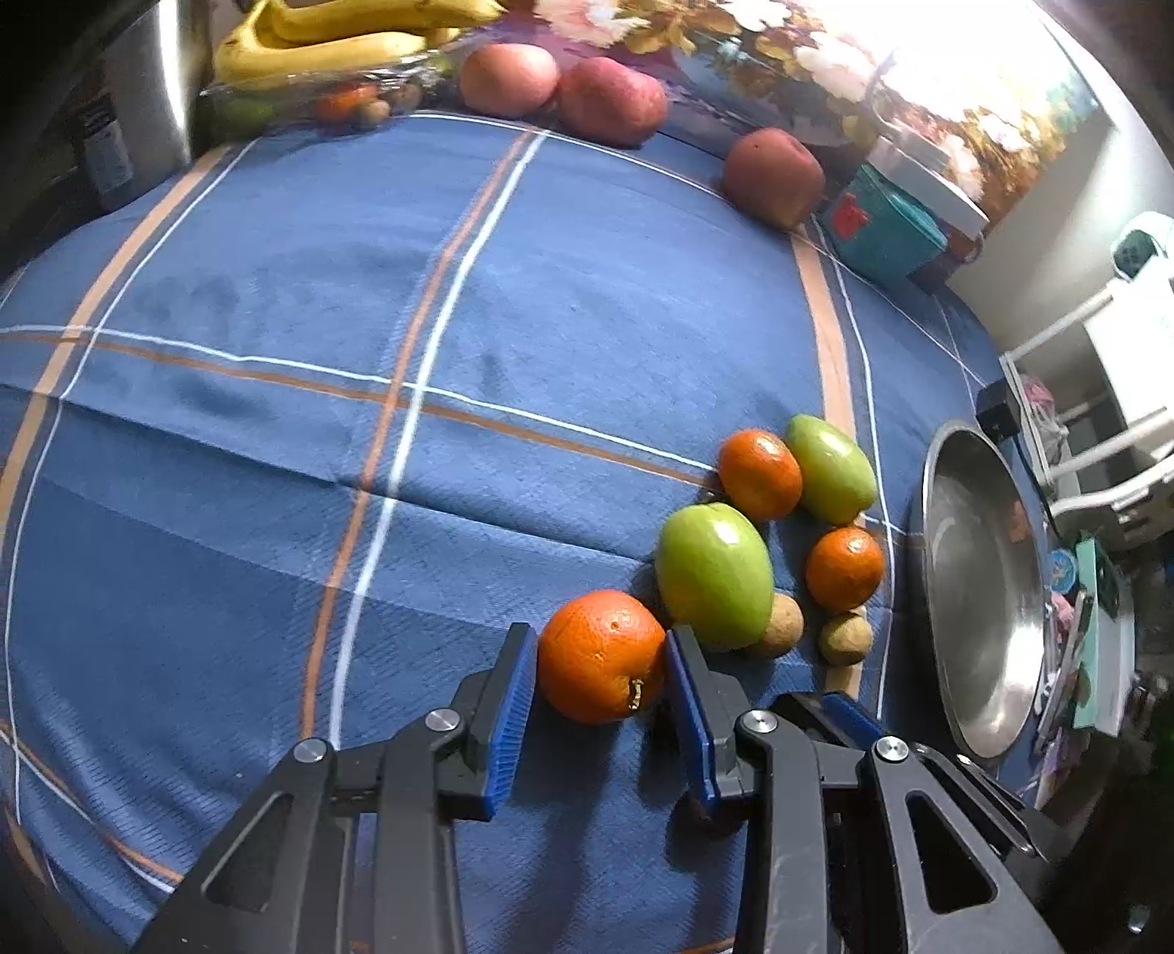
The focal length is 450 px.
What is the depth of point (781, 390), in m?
0.206
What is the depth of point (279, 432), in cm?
13.1
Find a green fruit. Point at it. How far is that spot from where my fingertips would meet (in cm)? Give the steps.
Where the fingertips would meet: pixel (593, 634), depth ≈ 13.1 cm
Green fruit: pixel (715, 574), depth ≈ 13.4 cm
Forward = object depth - fingertip depth = 13.4 - 13.1 = 0.3 cm
Right of the fingertips ≈ 3.7 cm
Down from the fingertips ≈ -1.7 cm
Distance = √(forward² + right² + down²) = √(0.3² + 3.7² + (-1.7)²) = 4.1 cm
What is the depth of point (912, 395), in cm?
25.8
